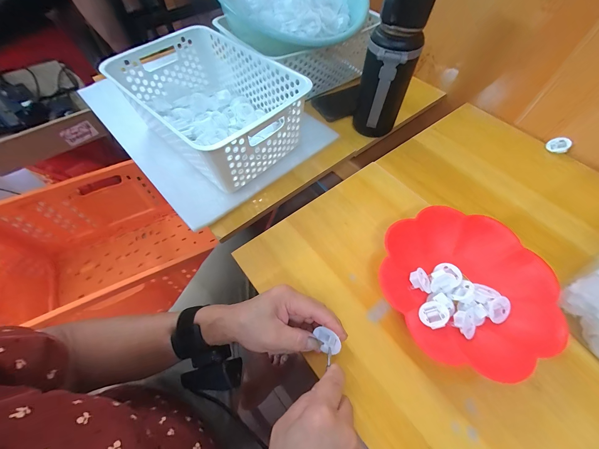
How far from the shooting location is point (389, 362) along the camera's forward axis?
0.301m

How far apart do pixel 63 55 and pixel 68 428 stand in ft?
3.443

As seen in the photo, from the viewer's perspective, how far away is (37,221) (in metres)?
0.720

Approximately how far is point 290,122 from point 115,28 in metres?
0.624

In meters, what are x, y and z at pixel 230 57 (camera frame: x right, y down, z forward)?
(-0.132, -0.321, 0.488)

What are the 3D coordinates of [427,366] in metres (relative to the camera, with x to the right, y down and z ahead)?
(0.149, 0.166, 0.297)

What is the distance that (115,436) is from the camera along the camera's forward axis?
0.637 ft

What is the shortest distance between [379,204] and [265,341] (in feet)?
0.887

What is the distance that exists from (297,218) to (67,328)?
31.0 cm

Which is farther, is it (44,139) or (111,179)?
(111,179)

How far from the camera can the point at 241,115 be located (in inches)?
19.12

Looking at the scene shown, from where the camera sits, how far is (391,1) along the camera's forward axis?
1.074ft

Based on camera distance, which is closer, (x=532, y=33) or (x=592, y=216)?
(x=592, y=216)

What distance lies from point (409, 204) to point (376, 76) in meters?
0.210

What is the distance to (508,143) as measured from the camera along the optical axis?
0.492 metres

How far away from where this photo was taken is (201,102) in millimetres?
485

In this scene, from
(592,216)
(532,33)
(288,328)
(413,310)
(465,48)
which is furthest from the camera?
(465,48)

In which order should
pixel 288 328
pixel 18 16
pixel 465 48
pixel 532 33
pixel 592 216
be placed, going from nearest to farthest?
pixel 288 328 < pixel 592 216 < pixel 532 33 < pixel 465 48 < pixel 18 16

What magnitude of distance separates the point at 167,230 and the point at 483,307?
939mm

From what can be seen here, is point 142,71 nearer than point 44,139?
Yes

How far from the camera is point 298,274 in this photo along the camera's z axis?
35.5 centimetres

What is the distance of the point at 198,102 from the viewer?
0.483 metres

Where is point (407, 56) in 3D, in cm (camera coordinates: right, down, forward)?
(15.5, -24.2, 36.8)
